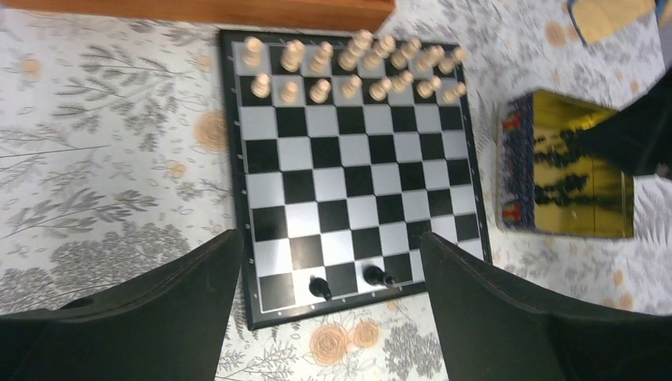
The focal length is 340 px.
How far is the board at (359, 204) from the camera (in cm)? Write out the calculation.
Actual size ≈ 27.9 cm
Endpoints: (341, 37), (370, 303)
Size in pixels = √((370 - 341)² + (303 - 37)²) = 268 px
Depth = focal length · actual size / size in pixels = 340 · 27.9 / 268 = 35.4 cm
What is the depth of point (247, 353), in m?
0.32
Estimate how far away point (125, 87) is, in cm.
30.6
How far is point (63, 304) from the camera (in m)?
0.28
